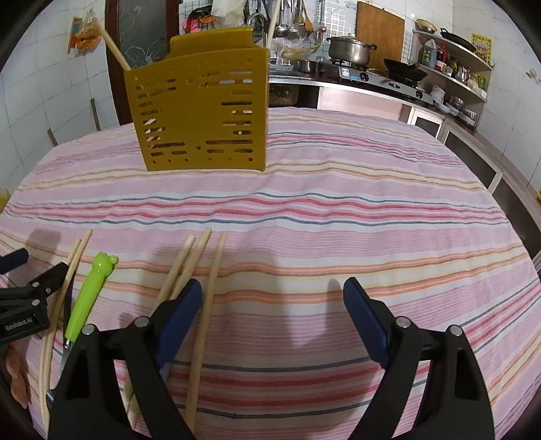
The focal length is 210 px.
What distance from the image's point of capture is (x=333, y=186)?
197 millimetres

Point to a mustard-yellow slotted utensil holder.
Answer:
[203,112]

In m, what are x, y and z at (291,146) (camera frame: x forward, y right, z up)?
(0.258, 0.027, 0.099)

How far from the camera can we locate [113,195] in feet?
0.611

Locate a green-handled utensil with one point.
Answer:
(90, 294)

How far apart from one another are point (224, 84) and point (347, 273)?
0.619 feet

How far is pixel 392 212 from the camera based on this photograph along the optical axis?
6.97 inches

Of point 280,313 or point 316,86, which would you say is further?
point 316,86

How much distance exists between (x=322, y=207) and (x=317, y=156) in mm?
92

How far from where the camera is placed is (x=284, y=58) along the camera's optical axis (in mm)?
1059

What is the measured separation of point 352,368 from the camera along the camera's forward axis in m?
0.090

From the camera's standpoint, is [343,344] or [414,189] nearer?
[343,344]

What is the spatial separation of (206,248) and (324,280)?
0.281 feet

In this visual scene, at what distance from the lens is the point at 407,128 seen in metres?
0.355

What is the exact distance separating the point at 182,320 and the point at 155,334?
19 millimetres

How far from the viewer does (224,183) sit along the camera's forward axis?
0.651 ft

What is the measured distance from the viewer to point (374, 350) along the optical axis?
68mm

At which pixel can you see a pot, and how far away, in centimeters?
[350, 51], 77.6 centimeters

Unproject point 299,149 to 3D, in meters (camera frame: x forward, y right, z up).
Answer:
(0.250, 0.035, 0.091)

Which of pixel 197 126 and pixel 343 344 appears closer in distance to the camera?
pixel 343 344
